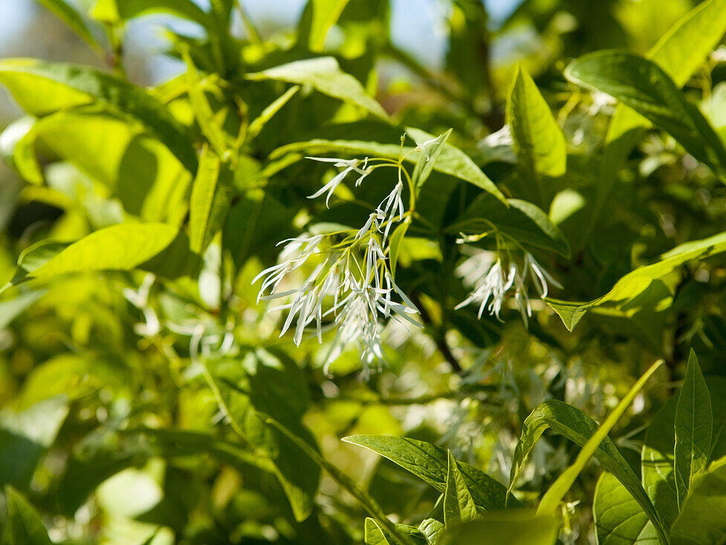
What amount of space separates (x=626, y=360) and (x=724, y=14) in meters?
0.18

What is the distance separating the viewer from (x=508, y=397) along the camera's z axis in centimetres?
32

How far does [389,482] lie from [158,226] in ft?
0.73

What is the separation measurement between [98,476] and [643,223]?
0.38 metres

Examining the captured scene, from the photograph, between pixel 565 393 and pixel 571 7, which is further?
pixel 571 7

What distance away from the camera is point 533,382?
32 cm

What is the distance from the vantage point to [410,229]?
30cm

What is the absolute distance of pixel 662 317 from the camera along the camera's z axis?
305mm

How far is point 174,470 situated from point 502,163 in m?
0.33

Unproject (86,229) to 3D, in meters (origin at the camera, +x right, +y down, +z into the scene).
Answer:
(-0.23, -0.04, 0.53)

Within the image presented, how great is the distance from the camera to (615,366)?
0.36 metres

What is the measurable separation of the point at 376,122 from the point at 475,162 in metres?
0.05

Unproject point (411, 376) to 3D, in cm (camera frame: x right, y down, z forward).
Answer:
(4, 8, 50)

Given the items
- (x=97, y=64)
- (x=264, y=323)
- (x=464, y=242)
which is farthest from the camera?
(x=97, y=64)

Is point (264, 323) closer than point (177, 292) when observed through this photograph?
No

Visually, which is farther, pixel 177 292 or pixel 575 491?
pixel 177 292

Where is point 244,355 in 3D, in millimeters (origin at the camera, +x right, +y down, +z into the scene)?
(-63, 44, 334)

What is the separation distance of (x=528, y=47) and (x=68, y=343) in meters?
0.54

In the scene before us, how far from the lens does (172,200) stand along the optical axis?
0.39 m

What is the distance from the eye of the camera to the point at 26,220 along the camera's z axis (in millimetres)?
1745

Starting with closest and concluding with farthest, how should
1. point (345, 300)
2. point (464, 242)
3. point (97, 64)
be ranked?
point (345, 300) < point (464, 242) < point (97, 64)

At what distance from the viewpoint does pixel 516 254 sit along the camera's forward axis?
1.02 ft

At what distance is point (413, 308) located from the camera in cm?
23
